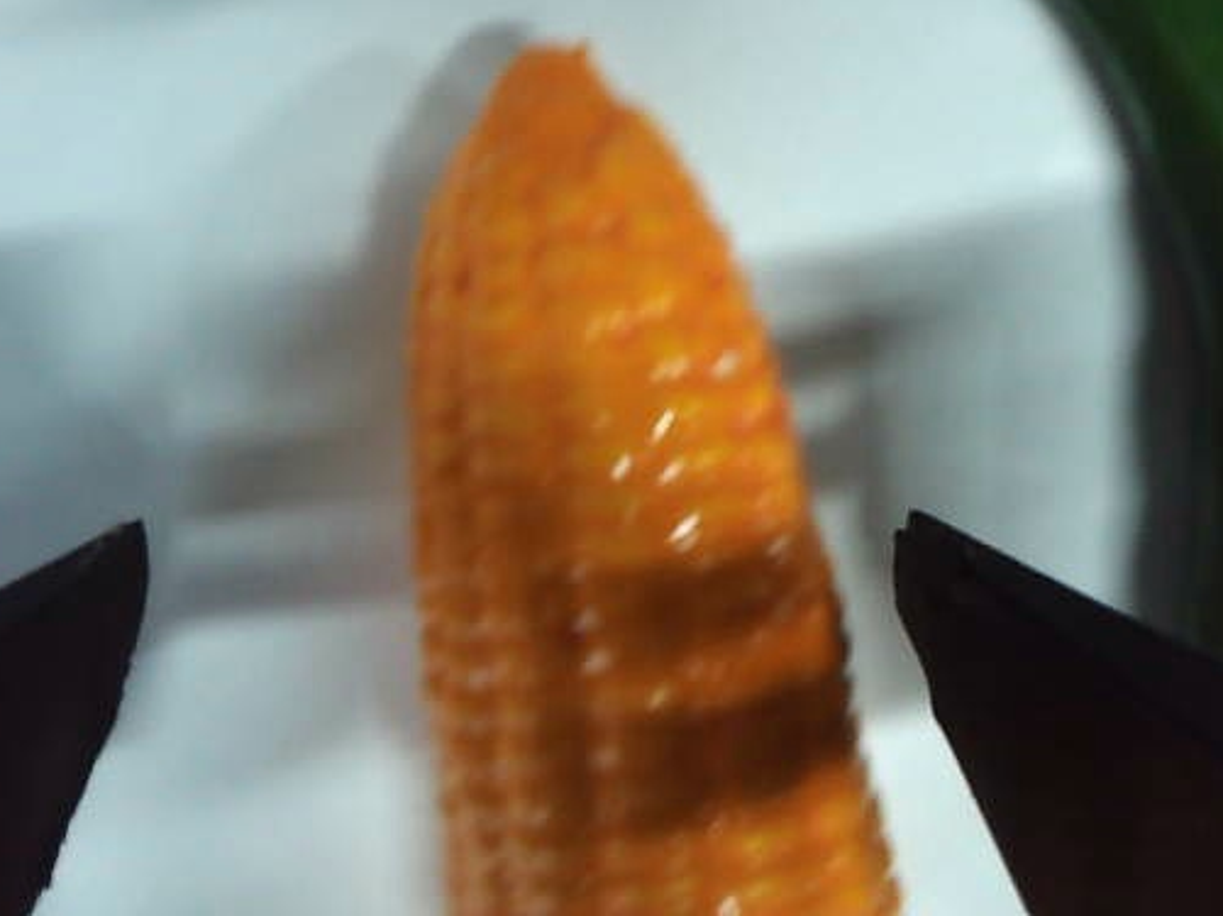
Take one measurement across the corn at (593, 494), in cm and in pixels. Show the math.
True size: about 4.3 cm
Edge pixels: (413, 514), (804, 471)
Size in pixels = sqrt((804 - 413)^2 + (514 - 471)^2) = 393 px
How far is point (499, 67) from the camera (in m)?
0.147
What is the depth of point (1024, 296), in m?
0.155
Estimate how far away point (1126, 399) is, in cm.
15.7
